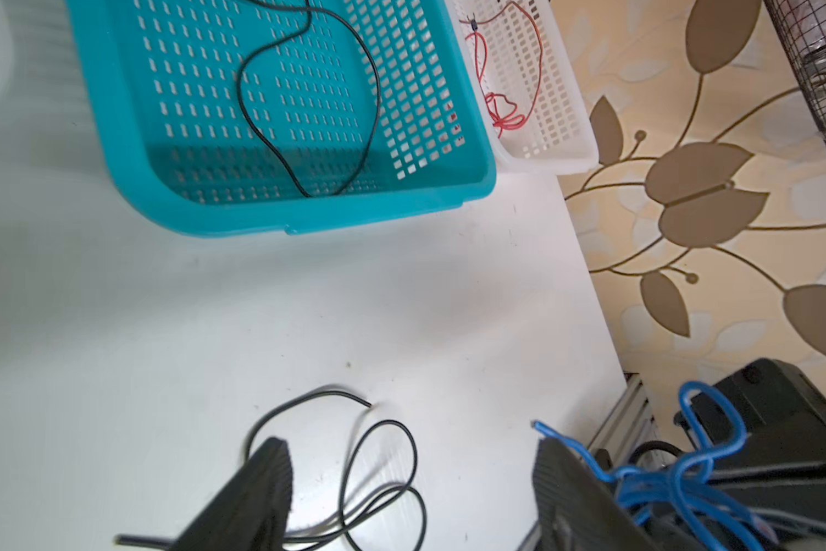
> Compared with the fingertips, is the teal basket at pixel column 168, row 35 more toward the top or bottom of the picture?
top
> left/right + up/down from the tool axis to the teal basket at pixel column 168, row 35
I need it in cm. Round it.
18 centimetres left; 10 centimetres up
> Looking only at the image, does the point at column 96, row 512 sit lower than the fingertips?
yes
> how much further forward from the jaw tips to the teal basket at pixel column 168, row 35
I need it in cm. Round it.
approx. 24 centimetres
